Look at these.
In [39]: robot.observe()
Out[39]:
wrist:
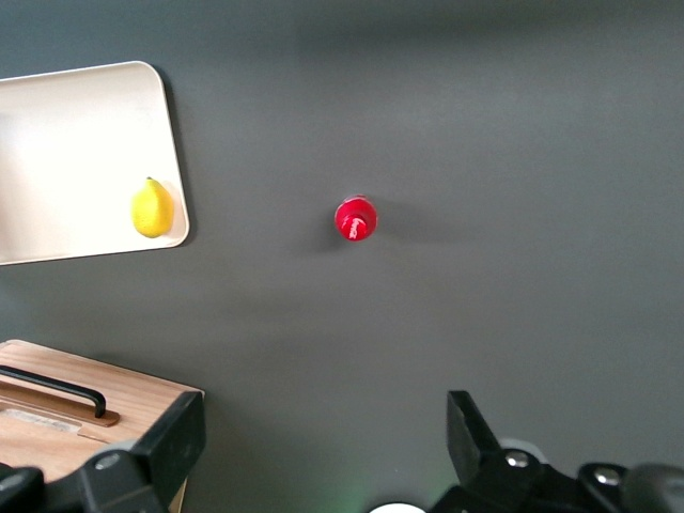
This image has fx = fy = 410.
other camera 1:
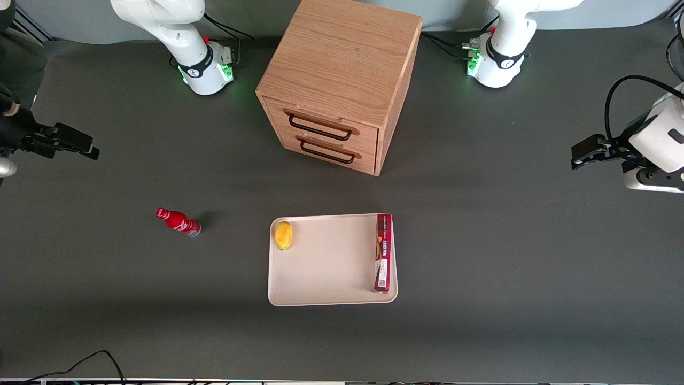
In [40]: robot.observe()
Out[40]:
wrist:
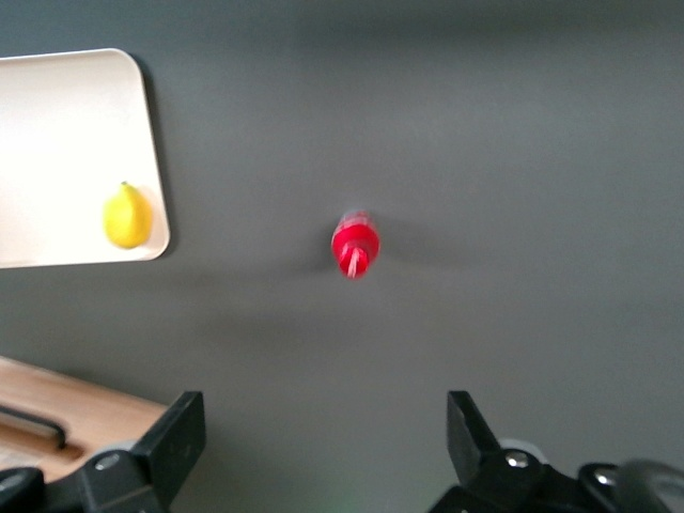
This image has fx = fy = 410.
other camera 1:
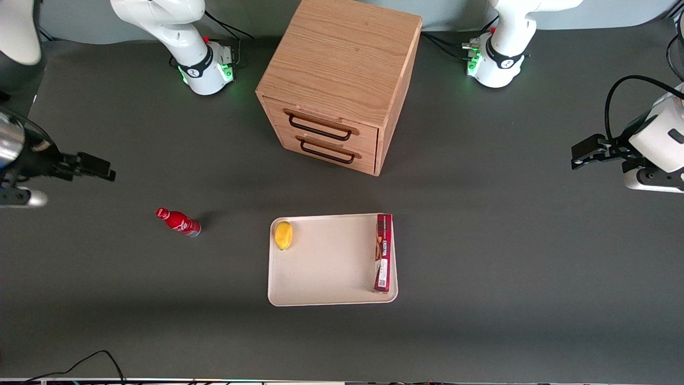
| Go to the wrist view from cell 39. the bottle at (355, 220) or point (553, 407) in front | The bottle at (355, 220) |
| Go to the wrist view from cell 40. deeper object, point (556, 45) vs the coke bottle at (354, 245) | Point (556, 45) |
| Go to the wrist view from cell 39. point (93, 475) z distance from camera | 4 in |
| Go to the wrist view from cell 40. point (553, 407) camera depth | 23 in |
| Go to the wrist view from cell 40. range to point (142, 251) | 22 in |
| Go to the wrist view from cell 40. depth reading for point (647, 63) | 19 in |
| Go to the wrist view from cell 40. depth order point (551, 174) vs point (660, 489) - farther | Point (551, 174) |
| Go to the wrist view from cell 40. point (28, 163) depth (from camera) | 21 in |
